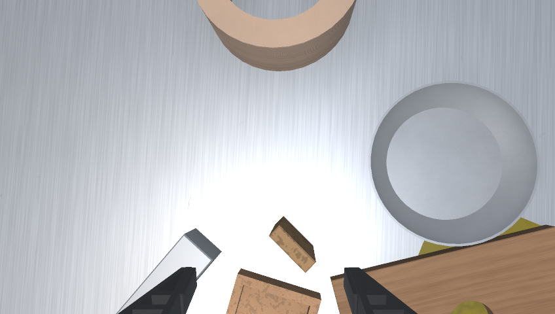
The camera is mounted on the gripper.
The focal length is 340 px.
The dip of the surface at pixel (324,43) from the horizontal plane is 90°.
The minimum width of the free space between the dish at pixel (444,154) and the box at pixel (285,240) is 0.055m.
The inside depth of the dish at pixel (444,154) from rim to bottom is 0.014m.
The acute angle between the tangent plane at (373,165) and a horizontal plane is 49°.
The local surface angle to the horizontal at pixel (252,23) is 0°.
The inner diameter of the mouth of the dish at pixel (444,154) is 0.108m.
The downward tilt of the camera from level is 85°.
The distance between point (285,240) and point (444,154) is 0.131m.
